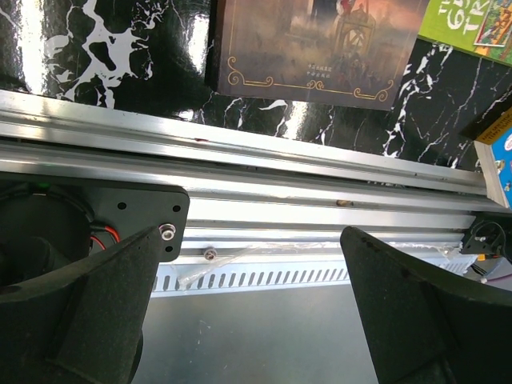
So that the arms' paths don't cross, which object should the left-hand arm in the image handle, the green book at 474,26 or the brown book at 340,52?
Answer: the brown book
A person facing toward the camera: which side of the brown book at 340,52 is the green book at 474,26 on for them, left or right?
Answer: left
